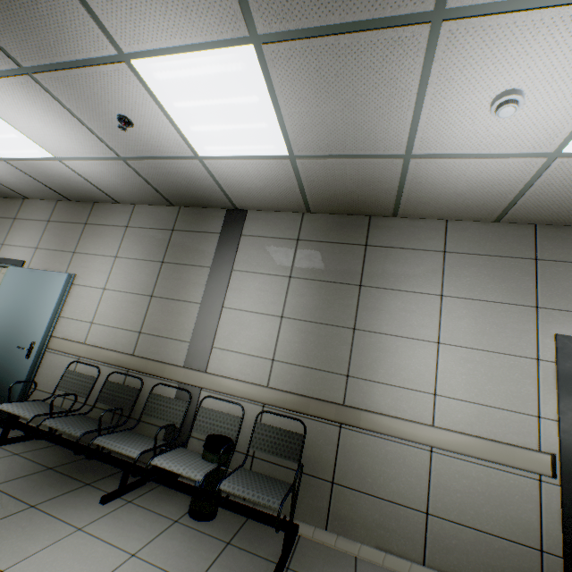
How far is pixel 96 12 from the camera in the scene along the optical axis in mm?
1752

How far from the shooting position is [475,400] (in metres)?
2.61

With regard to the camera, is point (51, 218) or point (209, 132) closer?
point (209, 132)

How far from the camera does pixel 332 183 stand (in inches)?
115

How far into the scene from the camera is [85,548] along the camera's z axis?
1.96m

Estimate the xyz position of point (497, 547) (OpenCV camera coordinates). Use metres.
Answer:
(1.69, 2.09, 2.29)

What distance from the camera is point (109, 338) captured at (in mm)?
3768

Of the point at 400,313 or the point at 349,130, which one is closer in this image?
the point at 349,130

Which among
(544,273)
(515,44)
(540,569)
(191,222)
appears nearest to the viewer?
(515,44)

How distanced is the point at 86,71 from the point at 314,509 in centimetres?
416

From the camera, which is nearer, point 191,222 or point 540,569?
point 540,569

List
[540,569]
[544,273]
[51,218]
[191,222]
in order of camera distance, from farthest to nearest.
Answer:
[51,218] → [191,222] → [544,273] → [540,569]

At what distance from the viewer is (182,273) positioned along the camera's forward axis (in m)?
3.79

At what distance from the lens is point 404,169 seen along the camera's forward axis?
2.54 meters

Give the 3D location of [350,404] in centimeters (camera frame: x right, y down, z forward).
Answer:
(65, 118, 285)

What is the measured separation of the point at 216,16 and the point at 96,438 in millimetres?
3428

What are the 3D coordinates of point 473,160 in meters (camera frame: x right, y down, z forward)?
(1.49, -1.00, 2.28)

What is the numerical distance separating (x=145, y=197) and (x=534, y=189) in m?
4.42

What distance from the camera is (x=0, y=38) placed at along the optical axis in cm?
206

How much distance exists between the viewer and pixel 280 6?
5.05ft

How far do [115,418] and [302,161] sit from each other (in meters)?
3.59

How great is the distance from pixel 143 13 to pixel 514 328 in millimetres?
3759

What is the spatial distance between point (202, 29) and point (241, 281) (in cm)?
235
